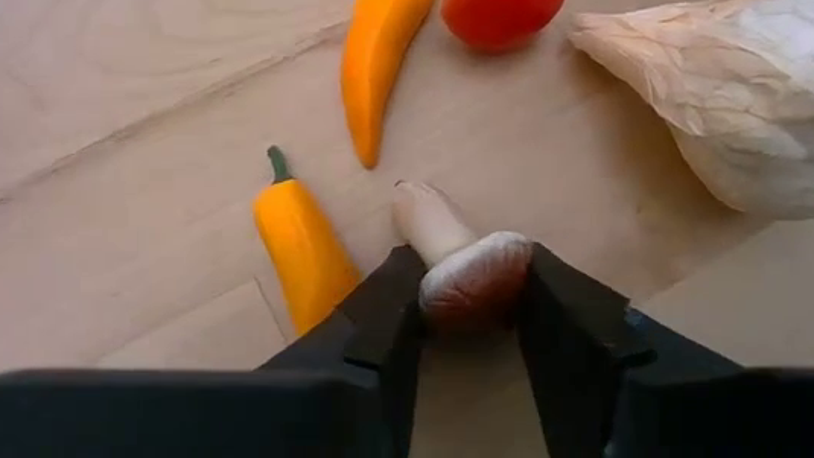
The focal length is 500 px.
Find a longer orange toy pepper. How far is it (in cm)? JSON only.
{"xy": [384, 40], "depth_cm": 11.0}
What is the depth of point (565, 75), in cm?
12.0
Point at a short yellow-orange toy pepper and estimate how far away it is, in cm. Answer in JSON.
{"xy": [305, 244], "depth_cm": 10.0}
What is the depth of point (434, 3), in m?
0.123
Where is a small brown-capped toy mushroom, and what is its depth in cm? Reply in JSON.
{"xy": [454, 259], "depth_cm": 9.3}
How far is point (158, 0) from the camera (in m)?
0.123
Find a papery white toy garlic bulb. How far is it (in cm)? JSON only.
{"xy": [779, 87], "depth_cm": 7.8}
